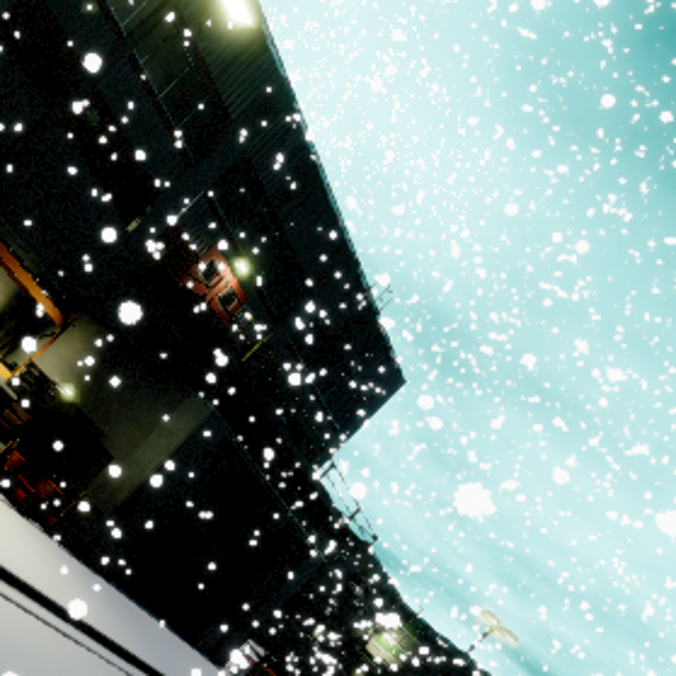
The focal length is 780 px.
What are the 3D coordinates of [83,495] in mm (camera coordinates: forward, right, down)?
(16572, -5761, 3570)

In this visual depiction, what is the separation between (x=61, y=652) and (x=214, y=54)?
63.4ft

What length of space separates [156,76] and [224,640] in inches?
676

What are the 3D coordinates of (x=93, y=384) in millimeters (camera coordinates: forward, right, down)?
(20692, -6801, 1274)

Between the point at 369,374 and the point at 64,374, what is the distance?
18.0 meters

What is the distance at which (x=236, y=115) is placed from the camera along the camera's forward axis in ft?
85.1

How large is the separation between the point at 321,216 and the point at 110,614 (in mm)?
19169

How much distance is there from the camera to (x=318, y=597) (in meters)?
77.7

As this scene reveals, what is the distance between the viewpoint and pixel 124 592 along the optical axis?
63.8 feet

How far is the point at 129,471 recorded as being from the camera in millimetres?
18048

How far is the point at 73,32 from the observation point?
21025 mm

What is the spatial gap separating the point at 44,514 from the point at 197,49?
1465cm

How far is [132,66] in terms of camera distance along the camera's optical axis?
891 inches

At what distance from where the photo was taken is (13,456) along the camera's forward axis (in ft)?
51.1

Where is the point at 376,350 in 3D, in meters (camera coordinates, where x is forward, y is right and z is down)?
(36.58, 1.45, 0.76)

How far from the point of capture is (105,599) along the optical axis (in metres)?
15.6

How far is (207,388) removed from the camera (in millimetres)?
29824

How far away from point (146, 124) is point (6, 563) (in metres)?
16.4
